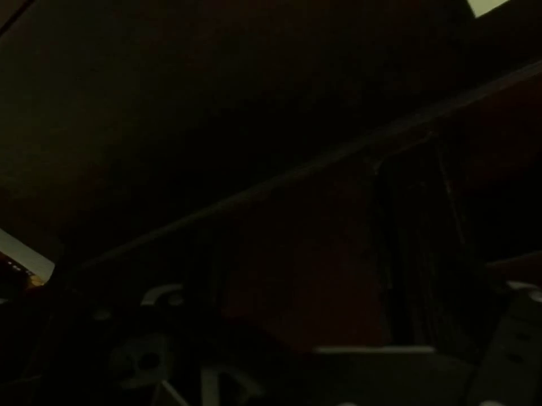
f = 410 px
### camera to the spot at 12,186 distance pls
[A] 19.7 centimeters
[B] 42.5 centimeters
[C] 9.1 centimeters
[B]

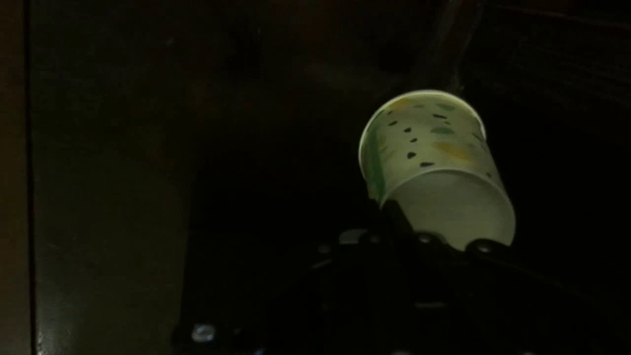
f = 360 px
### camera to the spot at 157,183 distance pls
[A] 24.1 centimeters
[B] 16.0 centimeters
[A]

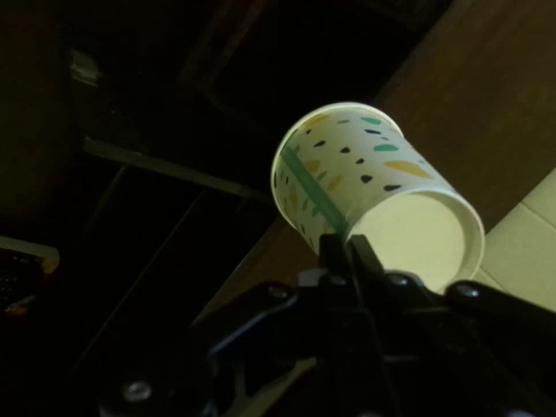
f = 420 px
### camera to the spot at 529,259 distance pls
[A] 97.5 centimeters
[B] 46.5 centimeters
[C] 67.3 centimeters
[B]

